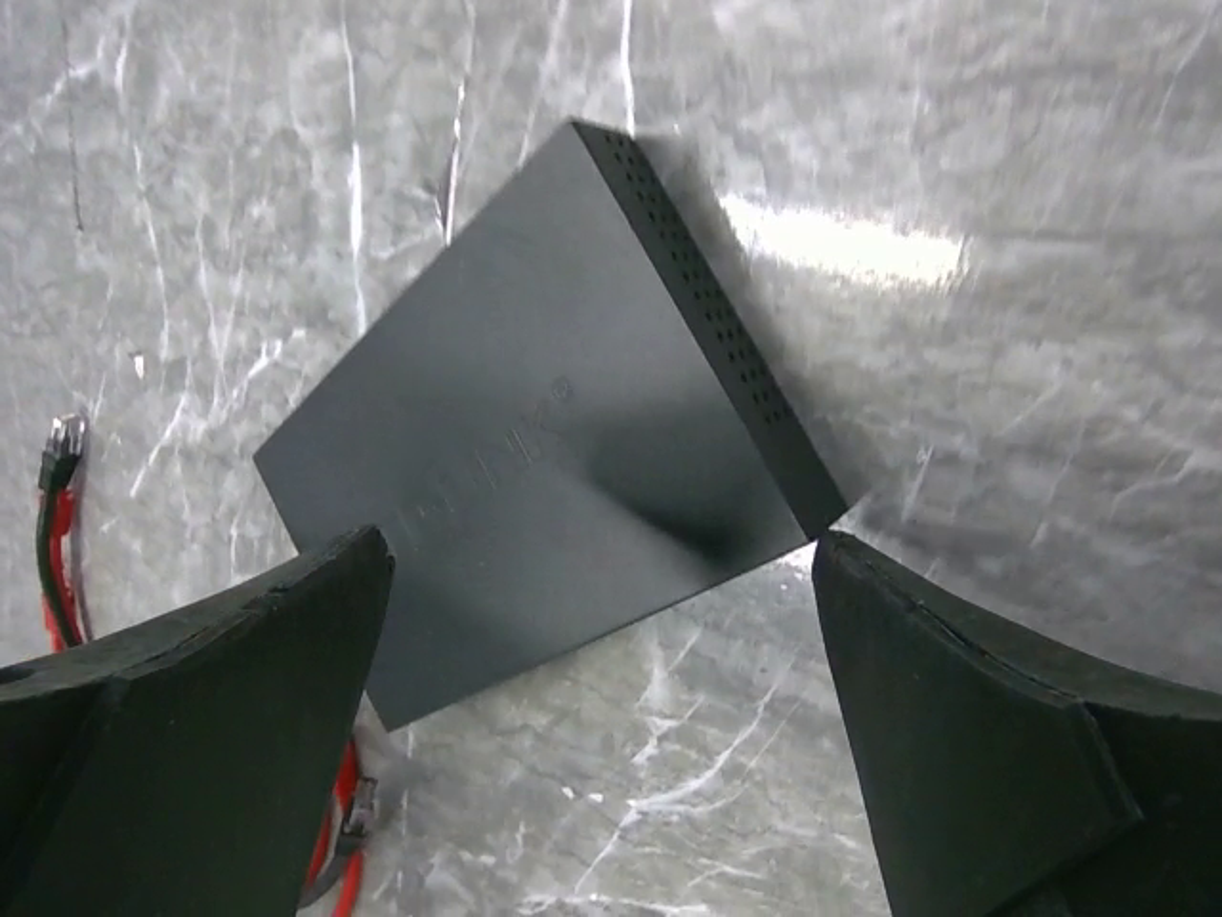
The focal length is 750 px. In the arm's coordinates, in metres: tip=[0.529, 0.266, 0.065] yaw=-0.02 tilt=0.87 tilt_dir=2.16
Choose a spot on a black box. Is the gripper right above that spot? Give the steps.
Black box: at (566, 434)
Going straight down, the gripper lands at: (647, 526)
Error right in the picture ≈ -0.021 m
Error up in the picture ≈ 0.019 m
Picture right, in the arm's axes = (cos(yaw), sin(yaw)) = (cos(-0.02), sin(-0.02)) = (1.000, -0.020)
Picture up, in the arm's axes = (-sin(yaw), cos(yaw)) = (0.020, 1.000)
Move = error right × picture right + error up × picture up = -0.021 × (1.000, -0.020) + 0.019 × (0.020, 1.000) = (-0.021, 0.019) m
Target = tip + move = (0.529, 0.266) + (-0.021, 0.019) = (0.508, 0.285) m
Length of the move = √((-0.021)² + 0.019²) = 0.028 m
Lined up (within 0.02 m)? 0.028 ≥ 0.02, so no
